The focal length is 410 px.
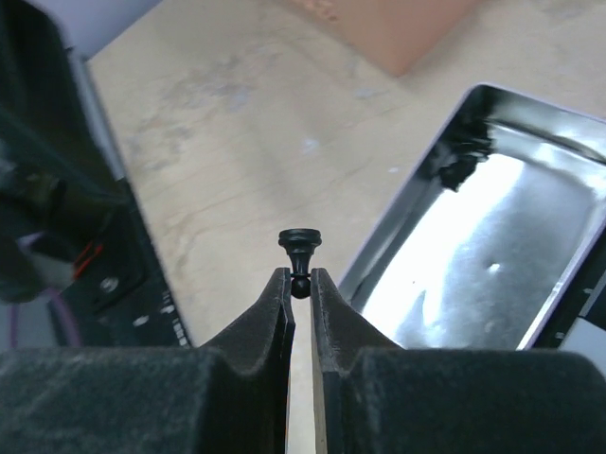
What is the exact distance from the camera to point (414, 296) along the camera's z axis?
29.9 cm

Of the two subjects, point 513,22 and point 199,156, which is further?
point 199,156

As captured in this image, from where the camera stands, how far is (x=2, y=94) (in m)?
0.116

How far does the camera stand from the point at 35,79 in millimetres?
136

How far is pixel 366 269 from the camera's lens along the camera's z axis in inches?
12.00

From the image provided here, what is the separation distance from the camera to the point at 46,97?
135mm

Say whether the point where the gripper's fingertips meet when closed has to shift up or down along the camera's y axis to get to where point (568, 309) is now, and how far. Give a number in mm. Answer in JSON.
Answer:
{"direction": "down", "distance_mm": 34}

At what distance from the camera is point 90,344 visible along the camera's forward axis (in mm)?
383

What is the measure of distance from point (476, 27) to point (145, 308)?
39.1cm

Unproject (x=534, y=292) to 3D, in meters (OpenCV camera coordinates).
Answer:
(0.155, 0.044, 0.271)

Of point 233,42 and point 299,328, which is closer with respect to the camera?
point 299,328

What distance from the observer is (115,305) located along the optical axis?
393 mm

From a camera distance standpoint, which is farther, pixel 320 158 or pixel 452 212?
pixel 320 158

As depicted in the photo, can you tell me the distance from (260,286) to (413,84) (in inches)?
8.73

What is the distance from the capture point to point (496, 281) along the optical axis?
28.3cm

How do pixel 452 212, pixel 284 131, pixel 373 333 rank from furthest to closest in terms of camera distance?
pixel 284 131, pixel 452 212, pixel 373 333

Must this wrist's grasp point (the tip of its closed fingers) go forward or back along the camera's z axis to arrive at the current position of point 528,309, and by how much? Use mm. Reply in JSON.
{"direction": "forward", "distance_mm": 120}

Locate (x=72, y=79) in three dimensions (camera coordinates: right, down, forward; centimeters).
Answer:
(-8.3, -5.3, 14.9)

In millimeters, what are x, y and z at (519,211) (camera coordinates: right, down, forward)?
(155, -11, 293)

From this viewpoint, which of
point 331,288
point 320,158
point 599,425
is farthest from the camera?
point 320,158

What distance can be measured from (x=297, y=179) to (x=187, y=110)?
173 millimetres

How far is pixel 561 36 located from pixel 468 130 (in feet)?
0.383

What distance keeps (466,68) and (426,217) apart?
140 millimetres

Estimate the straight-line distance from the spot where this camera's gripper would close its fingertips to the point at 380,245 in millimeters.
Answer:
163

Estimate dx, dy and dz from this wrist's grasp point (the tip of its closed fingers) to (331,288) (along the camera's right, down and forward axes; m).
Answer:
(0.009, 0.000, -0.032)

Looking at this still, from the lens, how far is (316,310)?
0.102 m

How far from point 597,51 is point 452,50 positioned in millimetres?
109
